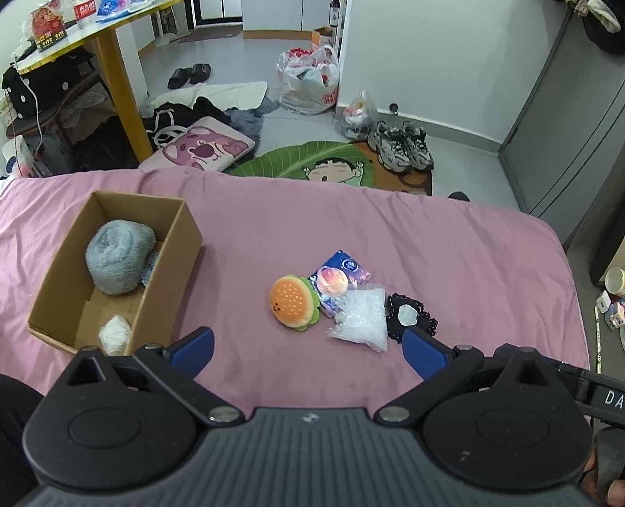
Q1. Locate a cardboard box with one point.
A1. (164, 273)

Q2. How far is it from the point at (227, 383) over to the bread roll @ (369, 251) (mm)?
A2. There isn't a bread roll in this view.

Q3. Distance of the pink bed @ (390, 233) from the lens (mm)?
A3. The z-distance from the camera to the pink bed @ (390, 233) is 405 millimetres.

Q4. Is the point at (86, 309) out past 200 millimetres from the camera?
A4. yes

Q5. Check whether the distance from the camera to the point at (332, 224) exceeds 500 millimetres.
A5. no

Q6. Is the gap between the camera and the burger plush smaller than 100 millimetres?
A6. no

